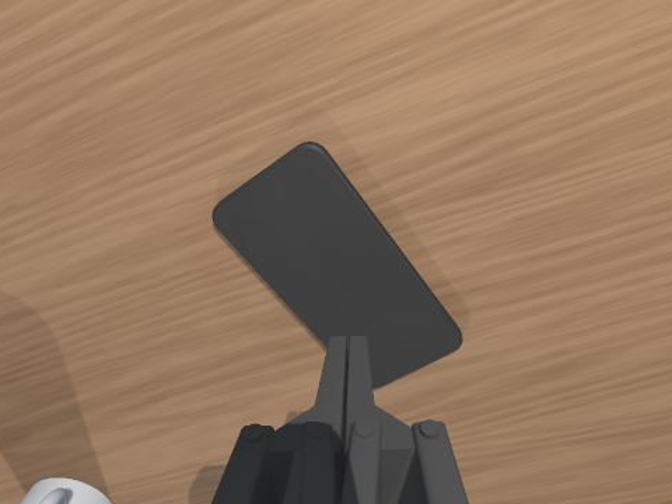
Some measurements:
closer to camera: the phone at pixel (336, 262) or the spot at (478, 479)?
The phone at pixel (336, 262).

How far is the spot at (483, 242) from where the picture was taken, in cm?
26.5 centimeters.

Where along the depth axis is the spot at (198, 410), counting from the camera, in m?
0.349 meters.

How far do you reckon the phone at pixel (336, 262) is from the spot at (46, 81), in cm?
17.0 centimeters.

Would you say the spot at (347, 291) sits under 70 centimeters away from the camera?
Yep.

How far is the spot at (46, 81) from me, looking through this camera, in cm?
24.8 centimeters.

